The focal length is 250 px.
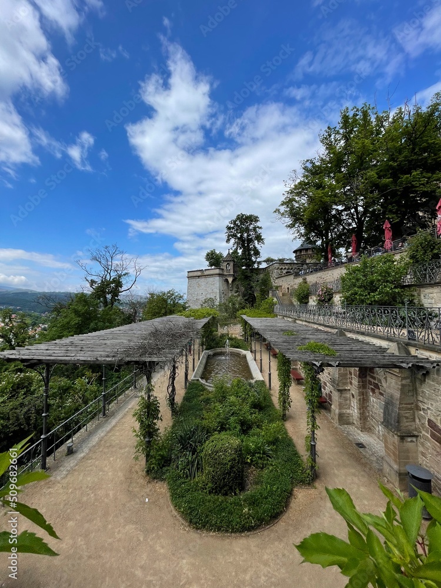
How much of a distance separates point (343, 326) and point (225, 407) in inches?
243

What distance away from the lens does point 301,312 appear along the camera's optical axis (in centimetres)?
1784

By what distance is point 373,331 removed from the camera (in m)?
8.17

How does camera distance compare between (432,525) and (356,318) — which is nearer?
(432,525)

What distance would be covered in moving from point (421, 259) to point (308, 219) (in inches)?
516

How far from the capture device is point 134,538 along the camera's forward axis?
447 centimetres

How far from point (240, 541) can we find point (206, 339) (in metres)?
15.5

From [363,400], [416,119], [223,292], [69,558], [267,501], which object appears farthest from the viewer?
[223,292]

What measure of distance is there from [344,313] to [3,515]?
1193cm

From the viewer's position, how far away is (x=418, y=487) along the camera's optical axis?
16.4 feet

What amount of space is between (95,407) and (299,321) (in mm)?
13549

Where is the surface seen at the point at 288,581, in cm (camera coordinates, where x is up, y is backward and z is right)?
(-435, -378, 103)

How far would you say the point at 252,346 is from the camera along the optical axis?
2167cm

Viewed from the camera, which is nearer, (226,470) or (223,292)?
(226,470)

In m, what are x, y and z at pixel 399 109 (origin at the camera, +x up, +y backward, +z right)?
(13.64, -18.47, 13.25)

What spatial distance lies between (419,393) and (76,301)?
21.3 m

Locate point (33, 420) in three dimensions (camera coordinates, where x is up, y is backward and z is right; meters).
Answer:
(-4.56, -9.02, -6.74)

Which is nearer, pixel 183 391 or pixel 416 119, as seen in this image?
pixel 183 391

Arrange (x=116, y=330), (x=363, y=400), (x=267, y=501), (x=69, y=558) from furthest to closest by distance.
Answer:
(x=116, y=330), (x=363, y=400), (x=267, y=501), (x=69, y=558)

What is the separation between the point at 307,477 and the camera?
18.6 feet

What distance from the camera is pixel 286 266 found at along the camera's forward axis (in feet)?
115

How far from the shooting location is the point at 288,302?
94.5 ft

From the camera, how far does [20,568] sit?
392 cm
